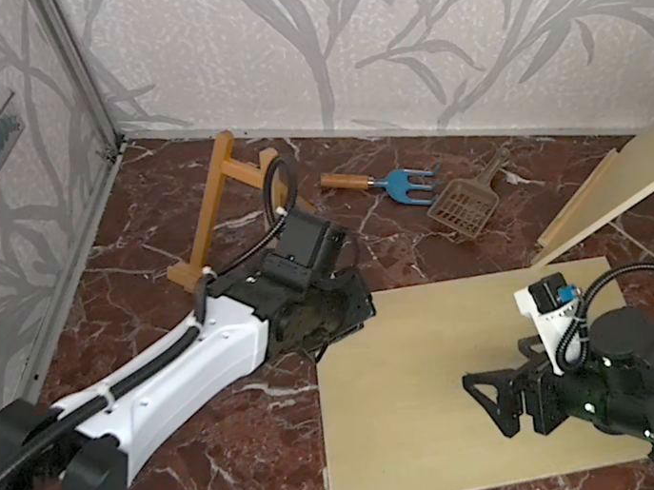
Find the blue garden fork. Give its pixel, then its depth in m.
(399, 183), 1.160 m
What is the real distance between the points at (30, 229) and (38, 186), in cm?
6.8
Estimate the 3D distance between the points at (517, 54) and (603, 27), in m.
0.141
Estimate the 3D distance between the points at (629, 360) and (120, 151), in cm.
98.0
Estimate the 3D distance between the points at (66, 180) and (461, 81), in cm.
67.1
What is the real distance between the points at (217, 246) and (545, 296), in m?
0.596
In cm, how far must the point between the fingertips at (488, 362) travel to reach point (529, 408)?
9.6
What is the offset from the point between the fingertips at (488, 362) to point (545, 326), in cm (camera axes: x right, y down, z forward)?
4.7, -5.4, -8.0
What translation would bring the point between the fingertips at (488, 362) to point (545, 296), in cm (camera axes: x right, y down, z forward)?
4.5, -8.6, -9.6
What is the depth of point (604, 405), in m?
0.654
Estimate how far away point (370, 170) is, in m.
1.183
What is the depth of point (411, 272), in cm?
105.2
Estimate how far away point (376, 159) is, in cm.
120.3
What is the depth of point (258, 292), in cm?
62.5
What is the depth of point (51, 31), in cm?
105.9
